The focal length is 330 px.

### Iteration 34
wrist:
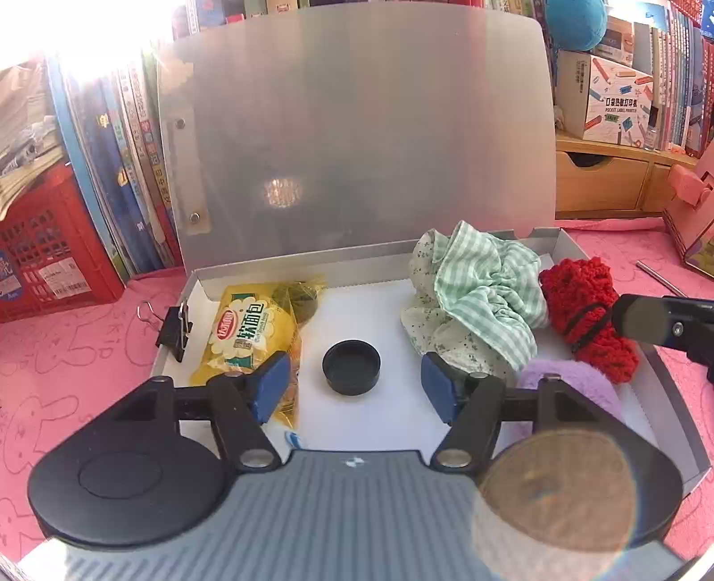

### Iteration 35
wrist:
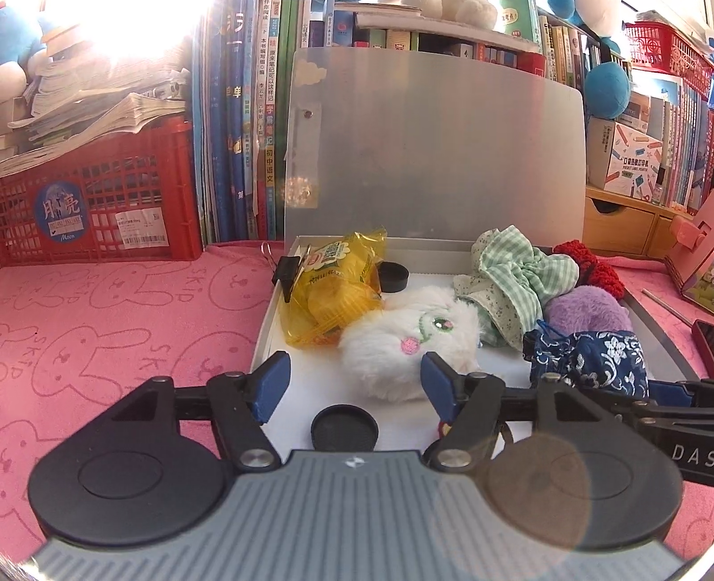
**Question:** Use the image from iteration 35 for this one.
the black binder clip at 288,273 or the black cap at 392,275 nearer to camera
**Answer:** Closer: the black binder clip

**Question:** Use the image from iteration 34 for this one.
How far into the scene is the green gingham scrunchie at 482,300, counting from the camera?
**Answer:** The green gingham scrunchie at 482,300 sits about 17.0 centimetres away.

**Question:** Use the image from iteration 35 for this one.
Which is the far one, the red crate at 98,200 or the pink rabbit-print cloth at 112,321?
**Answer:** The red crate, by depth.

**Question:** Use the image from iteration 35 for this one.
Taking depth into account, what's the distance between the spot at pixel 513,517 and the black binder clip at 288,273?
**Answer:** approx 20.5 centimetres

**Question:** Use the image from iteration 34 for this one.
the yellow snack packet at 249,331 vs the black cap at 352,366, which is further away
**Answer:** The black cap is farther.

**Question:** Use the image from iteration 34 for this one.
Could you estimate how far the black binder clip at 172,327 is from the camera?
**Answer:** Around 18.7 centimetres.

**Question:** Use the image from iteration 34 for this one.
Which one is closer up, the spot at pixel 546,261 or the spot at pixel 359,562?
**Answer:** the spot at pixel 359,562

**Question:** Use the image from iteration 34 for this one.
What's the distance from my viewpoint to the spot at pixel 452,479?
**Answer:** I'd estimate 5.2 centimetres.

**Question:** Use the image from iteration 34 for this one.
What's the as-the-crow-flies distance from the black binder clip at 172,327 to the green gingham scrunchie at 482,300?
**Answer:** Estimated: 18.5 centimetres.

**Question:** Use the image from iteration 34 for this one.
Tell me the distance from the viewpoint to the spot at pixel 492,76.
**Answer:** Depth: 21.2 centimetres.

